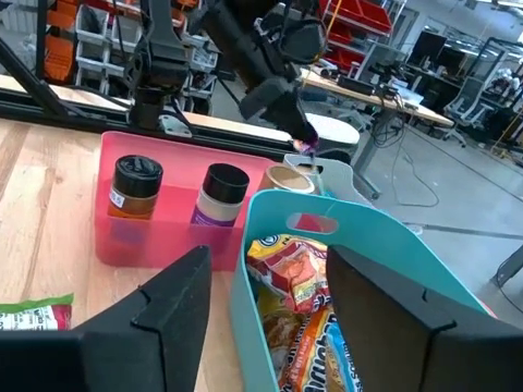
The teal bin at pixel column 393, row 242 right of the gripper? True or false?
True
Along the gripper's forward direction, how far do the fingertips have left to the teal bin at pixel column 393, row 242?
Approx. 9.1 in
